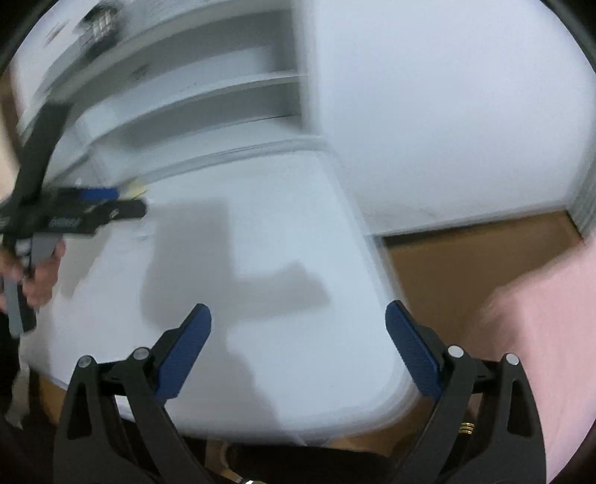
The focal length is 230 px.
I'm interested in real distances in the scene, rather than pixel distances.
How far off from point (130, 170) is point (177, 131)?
15.5cm

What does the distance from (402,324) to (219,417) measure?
0.149 metres

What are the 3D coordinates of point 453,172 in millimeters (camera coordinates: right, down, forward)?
(621, -290, 738)

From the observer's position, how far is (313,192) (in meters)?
0.284

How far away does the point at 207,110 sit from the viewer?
17.62 inches

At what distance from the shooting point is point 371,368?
0.149 metres

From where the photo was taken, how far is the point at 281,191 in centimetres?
29.0

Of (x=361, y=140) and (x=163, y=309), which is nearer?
(x=163, y=309)

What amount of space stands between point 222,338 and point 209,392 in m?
0.049

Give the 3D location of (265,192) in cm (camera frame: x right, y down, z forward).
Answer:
(-4.3, -6.8, 29.3)

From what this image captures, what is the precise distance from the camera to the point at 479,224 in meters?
1.046

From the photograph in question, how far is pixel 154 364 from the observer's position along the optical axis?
6.4cm

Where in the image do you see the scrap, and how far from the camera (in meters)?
(136, 188), 0.350 meters

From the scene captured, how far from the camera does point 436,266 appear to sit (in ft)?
3.103

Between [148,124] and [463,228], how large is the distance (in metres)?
1.502

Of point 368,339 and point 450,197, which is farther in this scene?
point 450,197

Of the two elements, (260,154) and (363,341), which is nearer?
(363,341)

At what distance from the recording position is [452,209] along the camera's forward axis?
912mm
